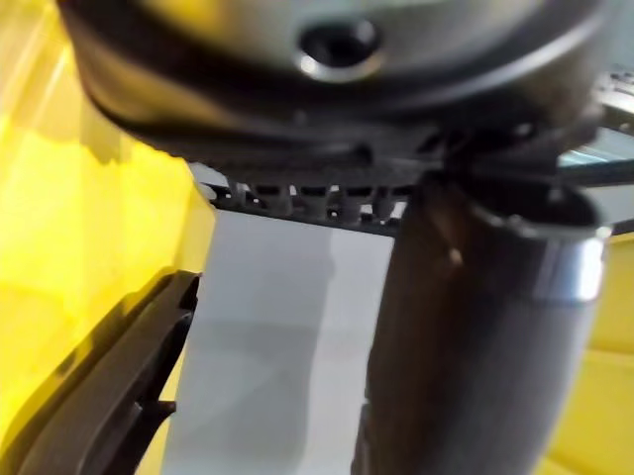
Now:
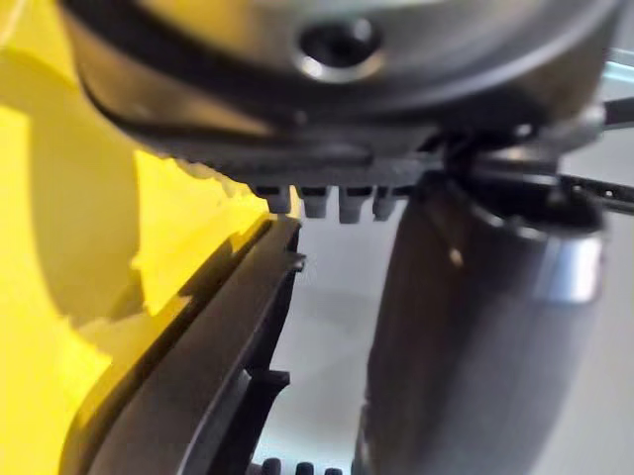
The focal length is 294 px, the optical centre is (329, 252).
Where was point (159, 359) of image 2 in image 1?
[84, 384]
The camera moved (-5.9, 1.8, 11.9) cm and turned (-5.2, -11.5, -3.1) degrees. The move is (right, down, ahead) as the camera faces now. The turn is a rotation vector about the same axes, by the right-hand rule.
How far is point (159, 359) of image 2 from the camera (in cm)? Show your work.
Same point in image 1: (84, 384)
Lens distortion: small
Without the rotation = (84, 384) rotated by (5.2, 11.5, 3.1) degrees = (171, 329)
Parallax in y = 329 - 359 = -30 px
Pixels from centre = 329 - 252 = 77 px
Depth = (focal length × move down - pixels from centre × move ahead) / parallax = (294 × 1.8 - 77 × 11.9) / (-30) = (529.2 - 916.3) / (-30) = -387.1 / (-30) = 12.9 cm
